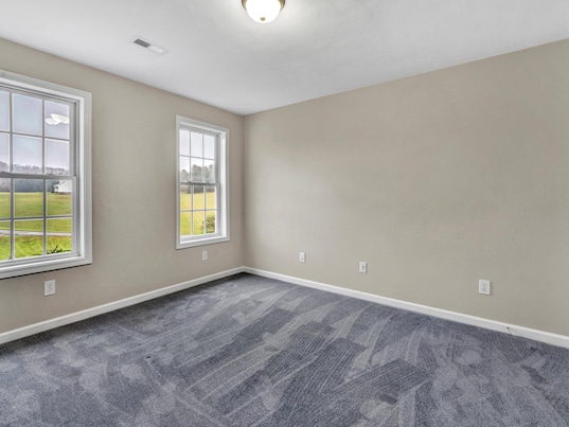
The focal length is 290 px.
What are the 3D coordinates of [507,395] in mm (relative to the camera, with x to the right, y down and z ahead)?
(1385, 1139, 1905)

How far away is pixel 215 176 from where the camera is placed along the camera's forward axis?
4.48 metres

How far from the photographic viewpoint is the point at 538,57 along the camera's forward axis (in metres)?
2.64

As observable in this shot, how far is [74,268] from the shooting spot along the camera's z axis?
111 inches

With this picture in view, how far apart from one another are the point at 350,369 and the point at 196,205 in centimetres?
298

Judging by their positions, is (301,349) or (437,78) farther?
(437,78)

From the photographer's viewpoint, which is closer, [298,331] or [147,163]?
[298,331]

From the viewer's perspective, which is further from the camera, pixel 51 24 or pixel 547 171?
pixel 547 171

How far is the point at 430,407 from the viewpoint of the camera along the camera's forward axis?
1.78m

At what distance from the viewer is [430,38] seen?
251 centimetres

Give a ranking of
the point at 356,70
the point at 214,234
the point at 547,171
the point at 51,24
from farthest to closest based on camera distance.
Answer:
the point at 214,234
the point at 356,70
the point at 547,171
the point at 51,24

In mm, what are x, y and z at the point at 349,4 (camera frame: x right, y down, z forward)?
(441, -1445, 2043)

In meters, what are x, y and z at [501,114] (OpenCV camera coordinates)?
(1.99, -0.91, 2.78)

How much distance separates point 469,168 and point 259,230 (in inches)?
112

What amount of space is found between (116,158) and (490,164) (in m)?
3.80

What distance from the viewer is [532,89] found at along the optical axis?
2.66m

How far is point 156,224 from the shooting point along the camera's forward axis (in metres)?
3.56

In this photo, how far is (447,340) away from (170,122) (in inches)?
150

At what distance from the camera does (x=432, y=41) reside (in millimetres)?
2558

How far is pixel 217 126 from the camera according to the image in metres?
4.30

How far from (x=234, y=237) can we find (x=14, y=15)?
3.40 m

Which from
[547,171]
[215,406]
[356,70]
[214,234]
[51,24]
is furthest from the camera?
[214,234]

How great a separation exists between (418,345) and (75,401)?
2.51 meters
